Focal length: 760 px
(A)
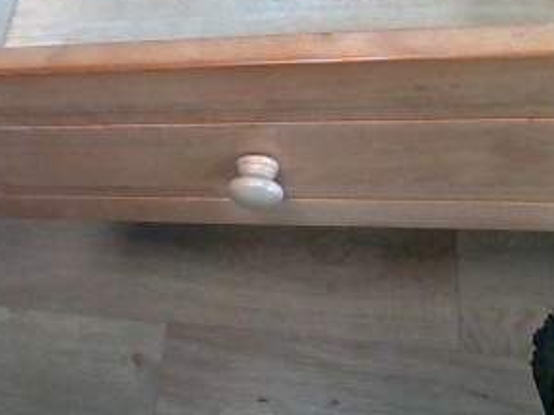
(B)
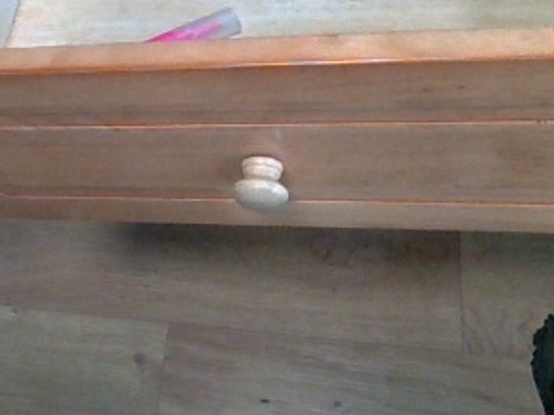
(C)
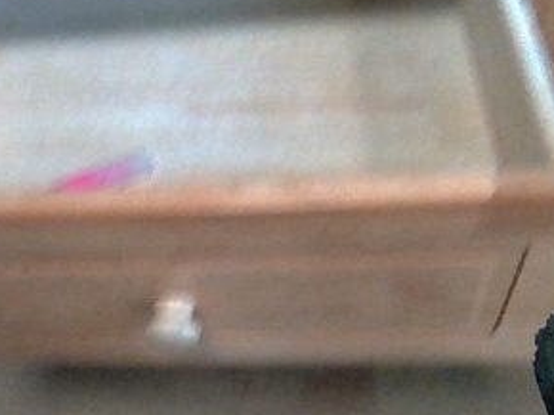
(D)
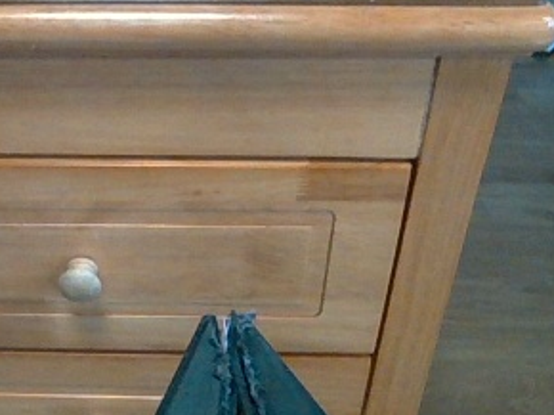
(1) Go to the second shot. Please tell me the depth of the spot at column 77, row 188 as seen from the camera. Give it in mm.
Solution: 384 millimeters
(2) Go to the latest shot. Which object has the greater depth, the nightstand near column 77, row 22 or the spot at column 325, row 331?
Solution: The spot at column 325, row 331
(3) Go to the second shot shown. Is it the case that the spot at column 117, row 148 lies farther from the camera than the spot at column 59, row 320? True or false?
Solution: False
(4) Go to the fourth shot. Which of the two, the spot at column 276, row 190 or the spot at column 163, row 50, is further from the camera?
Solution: The spot at column 276, row 190
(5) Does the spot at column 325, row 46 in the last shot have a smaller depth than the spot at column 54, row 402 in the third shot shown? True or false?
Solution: True
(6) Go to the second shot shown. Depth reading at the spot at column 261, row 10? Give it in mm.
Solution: 429 millimeters
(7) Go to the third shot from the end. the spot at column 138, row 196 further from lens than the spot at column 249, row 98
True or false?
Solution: True
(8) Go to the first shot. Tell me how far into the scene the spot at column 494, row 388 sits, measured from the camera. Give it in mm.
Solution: 619 millimeters
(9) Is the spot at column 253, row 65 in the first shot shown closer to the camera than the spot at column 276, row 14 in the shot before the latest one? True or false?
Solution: True
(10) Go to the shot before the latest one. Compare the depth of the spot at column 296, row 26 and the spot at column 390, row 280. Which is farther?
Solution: The spot at column 296, row 26
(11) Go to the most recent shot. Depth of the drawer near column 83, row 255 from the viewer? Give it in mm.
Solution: 442 millimeters
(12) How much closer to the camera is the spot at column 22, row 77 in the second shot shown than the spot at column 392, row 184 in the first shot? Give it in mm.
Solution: 61 millimeters
